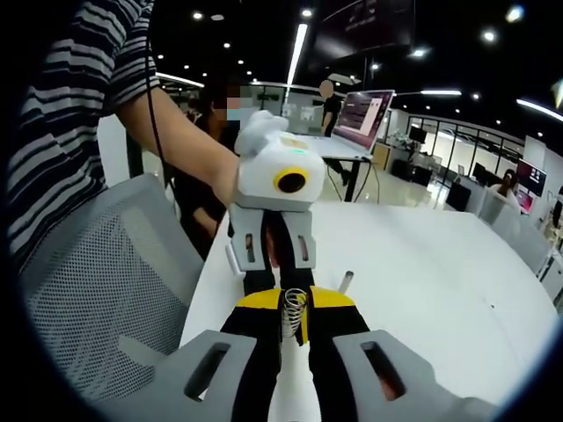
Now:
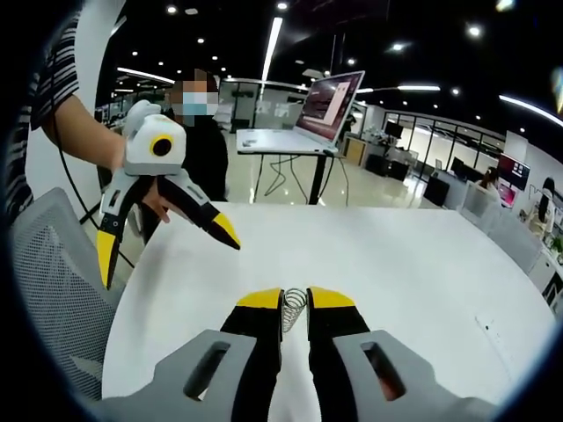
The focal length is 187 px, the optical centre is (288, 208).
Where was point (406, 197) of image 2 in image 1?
[429, 202]
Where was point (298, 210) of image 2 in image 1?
[341, 207]
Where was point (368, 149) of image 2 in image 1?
[393, 153]
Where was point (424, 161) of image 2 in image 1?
[447, 166]
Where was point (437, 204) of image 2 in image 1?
[459, 210]
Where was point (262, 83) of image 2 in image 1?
[287, 86]
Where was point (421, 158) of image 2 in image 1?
[445, 163]
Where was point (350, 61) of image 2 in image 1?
[374, 67]
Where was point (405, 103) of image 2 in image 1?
[428, 107]
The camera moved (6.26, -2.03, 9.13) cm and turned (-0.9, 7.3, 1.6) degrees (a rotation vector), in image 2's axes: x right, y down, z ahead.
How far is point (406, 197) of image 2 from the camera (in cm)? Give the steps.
Match in image 1: (429, 202)
Lens distortion: too large to triangulate
Estimated depth ~ 321.6 cm
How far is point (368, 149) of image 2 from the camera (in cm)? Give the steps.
Match in image 1: (393, 153)
Lens distortion: too large to triangulate
Estimated depth ~ 415.7 cm
